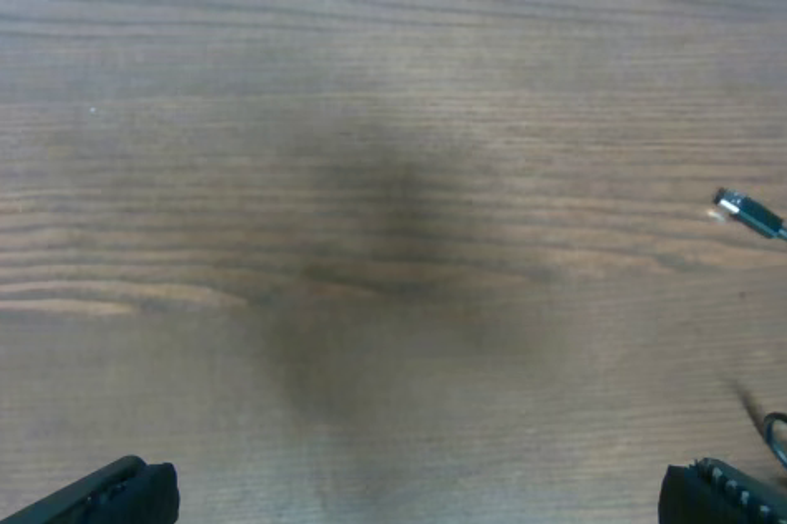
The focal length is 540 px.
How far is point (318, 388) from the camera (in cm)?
28.8
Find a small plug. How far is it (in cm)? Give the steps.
Pixel: (734, 201)
Opposite edges: (716, 193), (780, 230)
Apparent size = sqrt((780 - 716)^2 + (230 - 193)^2) = 74 px
True size: about 4.5 cm
Distance from the camera = focal length * true size / apparent size = 540 * 4.5 / 74 = 32.8 cm
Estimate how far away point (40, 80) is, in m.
0.338
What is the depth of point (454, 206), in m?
0.327
